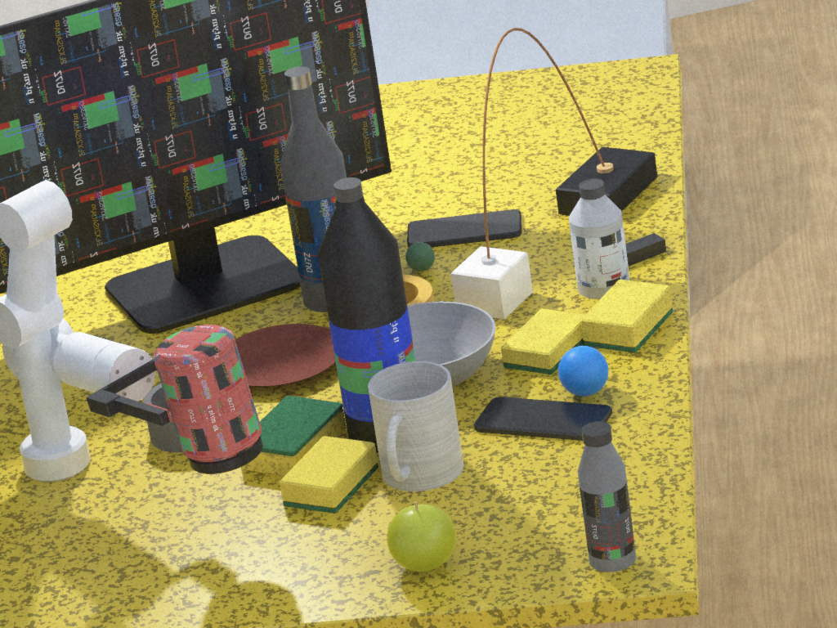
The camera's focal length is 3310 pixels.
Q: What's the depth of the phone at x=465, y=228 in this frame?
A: 415 cm
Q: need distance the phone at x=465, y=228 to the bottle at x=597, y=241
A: 28 cm
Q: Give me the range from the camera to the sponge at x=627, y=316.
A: 382 cm
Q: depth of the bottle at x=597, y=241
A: 391 cm
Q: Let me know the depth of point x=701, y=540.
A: 473 cm
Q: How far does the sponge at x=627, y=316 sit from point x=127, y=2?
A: 70 cm
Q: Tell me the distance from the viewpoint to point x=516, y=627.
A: 337 cm
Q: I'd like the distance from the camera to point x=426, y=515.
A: 342 cm
